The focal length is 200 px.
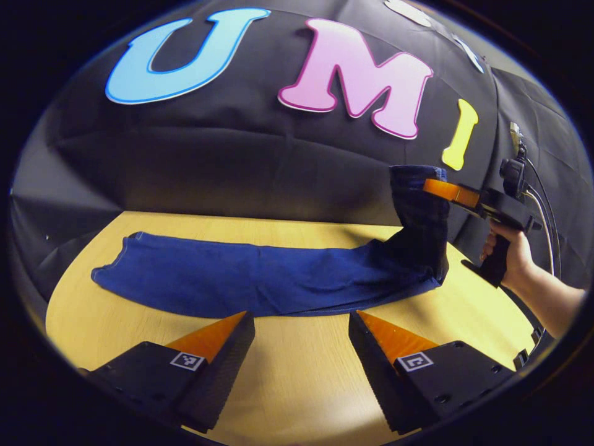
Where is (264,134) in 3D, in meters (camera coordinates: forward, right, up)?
(0.361, -0.067, 0.204)

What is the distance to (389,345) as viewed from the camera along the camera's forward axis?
0.273 ft

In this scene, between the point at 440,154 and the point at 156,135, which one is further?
the point at 440,154

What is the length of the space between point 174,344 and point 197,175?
416 millimetres

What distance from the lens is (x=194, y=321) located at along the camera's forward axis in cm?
24.0

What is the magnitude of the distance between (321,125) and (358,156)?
12.7 centimetres

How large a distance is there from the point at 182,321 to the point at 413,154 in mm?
659

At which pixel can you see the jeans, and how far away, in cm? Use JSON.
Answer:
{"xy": [255, 282], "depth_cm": 34.6}

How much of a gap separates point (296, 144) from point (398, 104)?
0.888ft

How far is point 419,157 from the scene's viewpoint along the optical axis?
0.45 m

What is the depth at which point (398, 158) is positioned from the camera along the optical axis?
447 millimetres

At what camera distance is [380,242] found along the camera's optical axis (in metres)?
0.51

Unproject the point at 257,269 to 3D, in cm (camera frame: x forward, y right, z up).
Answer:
(37.6, -7.8, -10.5)

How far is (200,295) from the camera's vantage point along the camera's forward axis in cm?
28.5

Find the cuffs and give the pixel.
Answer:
(116, 266)

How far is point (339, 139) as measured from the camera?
1.289 ft

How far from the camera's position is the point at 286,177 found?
0.45 meters

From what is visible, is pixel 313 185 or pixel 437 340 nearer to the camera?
pixel 437 340

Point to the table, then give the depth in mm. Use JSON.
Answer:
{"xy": [304, 371], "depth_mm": 203}
